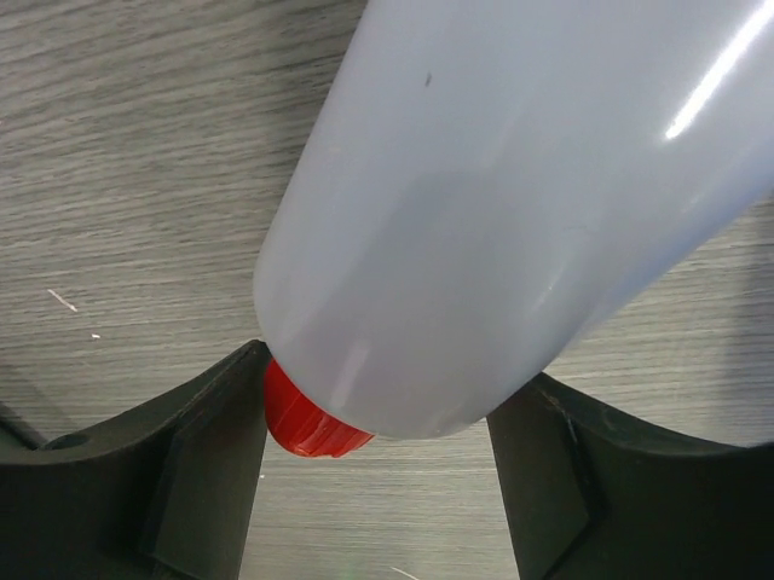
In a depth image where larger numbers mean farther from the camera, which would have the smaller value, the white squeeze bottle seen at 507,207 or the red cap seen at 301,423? The white squeeze bottle.
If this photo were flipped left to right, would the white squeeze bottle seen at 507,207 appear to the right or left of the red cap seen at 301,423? Left.
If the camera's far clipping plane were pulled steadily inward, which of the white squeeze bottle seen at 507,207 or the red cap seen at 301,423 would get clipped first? The red cap.
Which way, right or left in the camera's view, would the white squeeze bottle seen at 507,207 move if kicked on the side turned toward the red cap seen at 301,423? Right.
